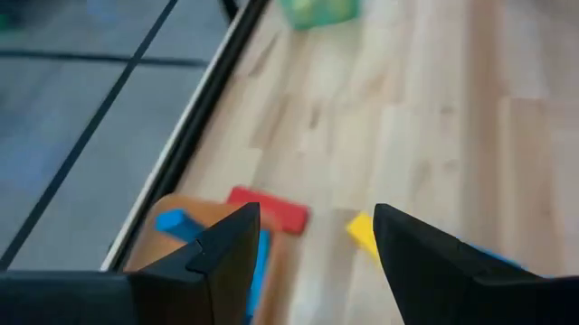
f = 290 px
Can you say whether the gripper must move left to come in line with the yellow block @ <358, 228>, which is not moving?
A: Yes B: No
B: No
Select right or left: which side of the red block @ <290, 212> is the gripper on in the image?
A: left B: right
B: right
